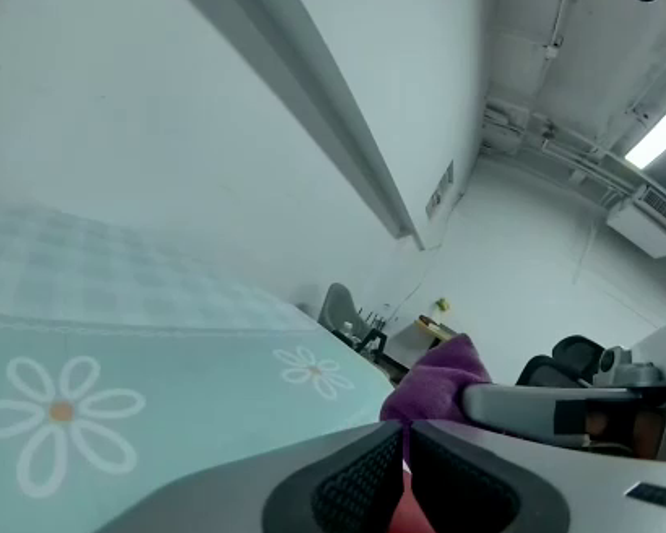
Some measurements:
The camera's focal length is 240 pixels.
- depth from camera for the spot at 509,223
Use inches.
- approximately 93.6 in
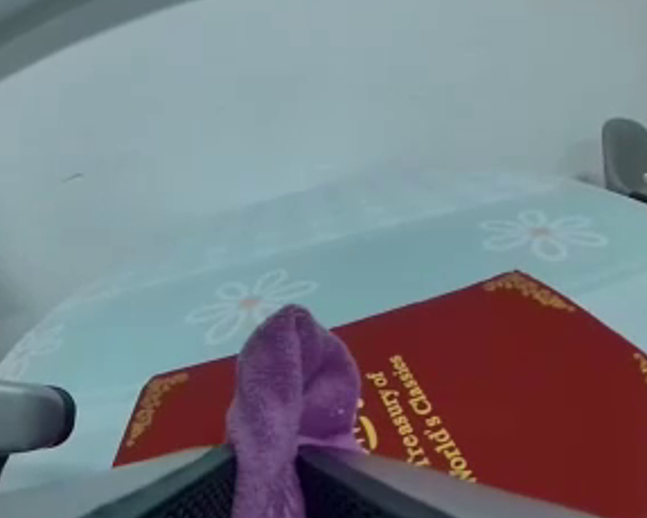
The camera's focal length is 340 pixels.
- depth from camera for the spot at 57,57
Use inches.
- approximately 25.1 in
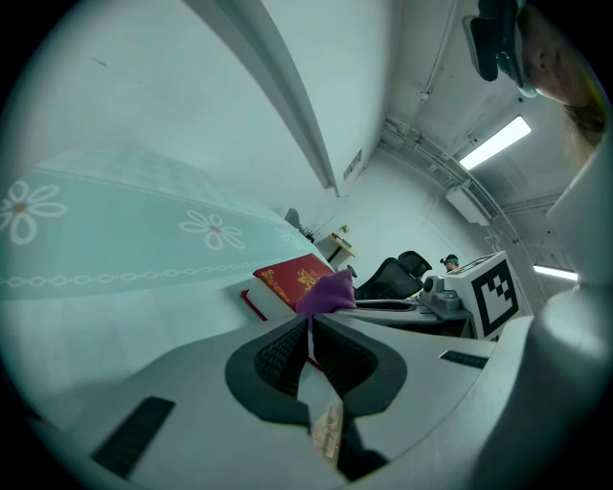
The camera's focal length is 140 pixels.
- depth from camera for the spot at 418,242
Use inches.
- approximately 99.3 in
